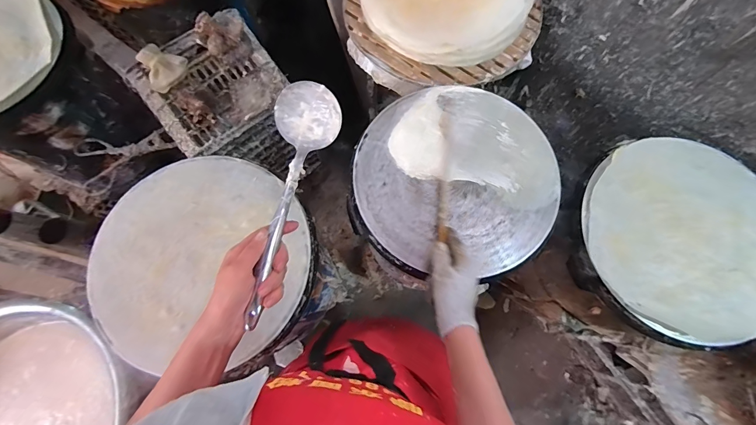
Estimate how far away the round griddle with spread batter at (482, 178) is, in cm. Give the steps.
Opposite edges: (352, 183), (561, 183)
True size ≈ 39.1 cm
Apparent size = 561 - 352 = 209 px
Focal length ≈ 350 px
Distance = focal length · true size / apparent size = 350 · 39.1 / 209 = 65.5 cm
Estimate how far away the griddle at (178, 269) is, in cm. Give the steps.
Opposite edges: (86, 266), (313, 265)
True size ≈ 39.6 cm
Apparent size = √((313 - 86)² + (266 - 265)²) = 227 px
Distance = focal length · true size / apparent size = 350 · 39.6 / 227 = 61.1 cm
